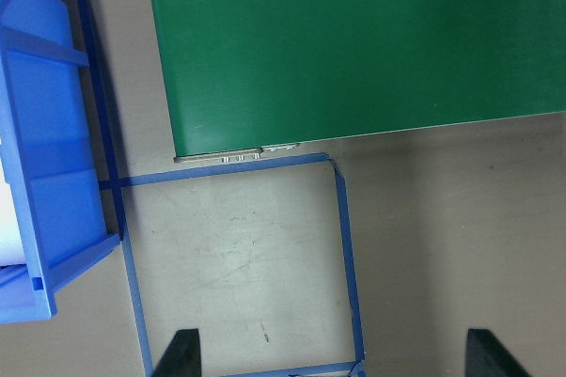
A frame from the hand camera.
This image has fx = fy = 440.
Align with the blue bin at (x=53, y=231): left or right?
Hmm, left.

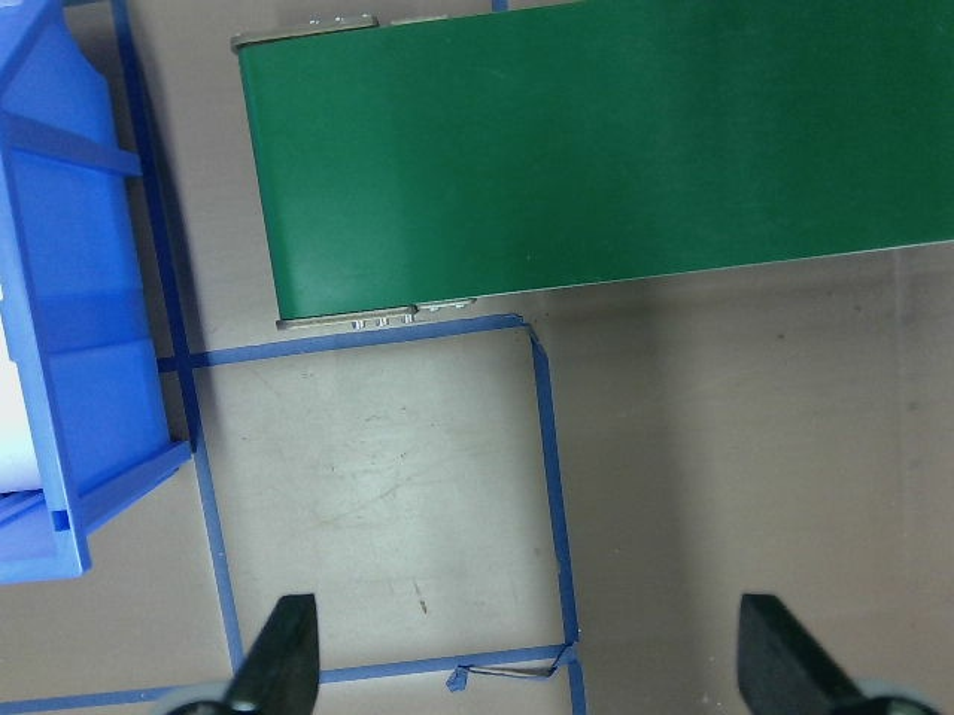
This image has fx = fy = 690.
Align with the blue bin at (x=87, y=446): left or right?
Hmm, left.

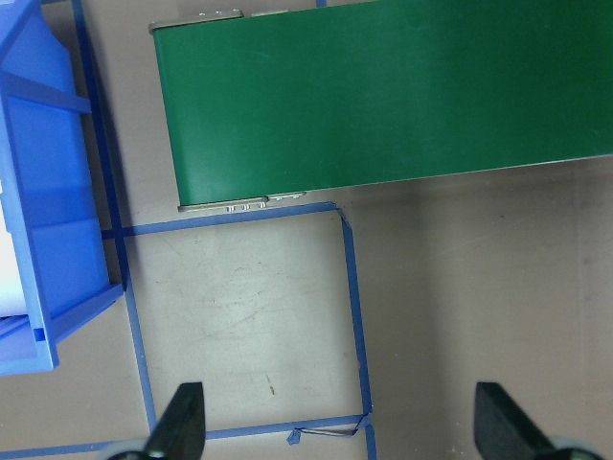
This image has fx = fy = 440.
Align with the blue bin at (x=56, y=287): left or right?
Hmm, left.

